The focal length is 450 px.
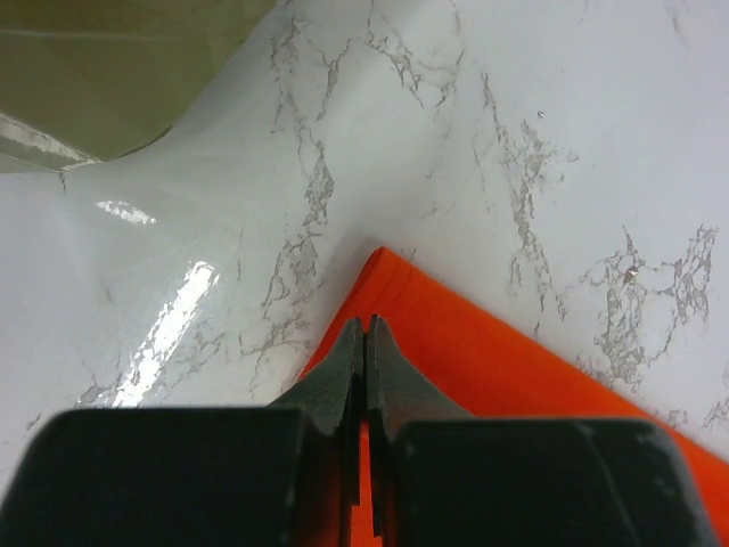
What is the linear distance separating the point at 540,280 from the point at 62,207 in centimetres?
20.3

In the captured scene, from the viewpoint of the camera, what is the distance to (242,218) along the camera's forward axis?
7.14 inches

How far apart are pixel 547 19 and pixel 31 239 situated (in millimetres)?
240

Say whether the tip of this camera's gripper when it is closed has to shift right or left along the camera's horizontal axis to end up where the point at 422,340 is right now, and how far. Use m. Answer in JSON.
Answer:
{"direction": "right", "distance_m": 0.024}

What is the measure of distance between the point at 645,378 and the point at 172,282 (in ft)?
0.740

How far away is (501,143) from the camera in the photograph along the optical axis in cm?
20.4

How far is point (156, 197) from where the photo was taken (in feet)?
0.573

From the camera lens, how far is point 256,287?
183mm

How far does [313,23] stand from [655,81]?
0.170m

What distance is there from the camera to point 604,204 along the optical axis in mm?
215

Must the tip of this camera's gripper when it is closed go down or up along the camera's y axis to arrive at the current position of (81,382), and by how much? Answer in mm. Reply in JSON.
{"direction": "down", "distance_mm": 23}

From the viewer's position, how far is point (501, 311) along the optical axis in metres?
0.205

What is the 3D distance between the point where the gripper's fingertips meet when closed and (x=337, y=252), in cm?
5.1

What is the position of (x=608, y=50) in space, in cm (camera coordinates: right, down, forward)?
(11.6, -10.9, 21.4)

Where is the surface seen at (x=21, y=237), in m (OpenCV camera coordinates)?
(-0.131, -0.014, 0.165)

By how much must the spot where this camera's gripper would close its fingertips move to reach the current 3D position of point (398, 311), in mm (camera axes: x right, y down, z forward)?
(13, -3, 42)

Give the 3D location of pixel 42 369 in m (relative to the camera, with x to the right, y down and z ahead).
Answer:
(-0.124, 0.036, 0.167)

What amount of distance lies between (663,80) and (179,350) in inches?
10.25

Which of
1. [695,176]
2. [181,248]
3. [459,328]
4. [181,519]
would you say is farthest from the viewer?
[695,176]

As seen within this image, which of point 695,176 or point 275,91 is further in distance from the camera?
point 695,176

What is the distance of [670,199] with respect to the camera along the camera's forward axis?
22.3cm

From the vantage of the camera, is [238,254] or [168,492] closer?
[168,492]

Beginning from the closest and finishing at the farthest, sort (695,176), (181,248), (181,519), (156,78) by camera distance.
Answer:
(181,519)
(156,78)
(181,248)
(695,176)

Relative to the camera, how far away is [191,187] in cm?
17.7

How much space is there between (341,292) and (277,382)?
0.150 ft

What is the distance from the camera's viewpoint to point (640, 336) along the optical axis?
220 millimetres
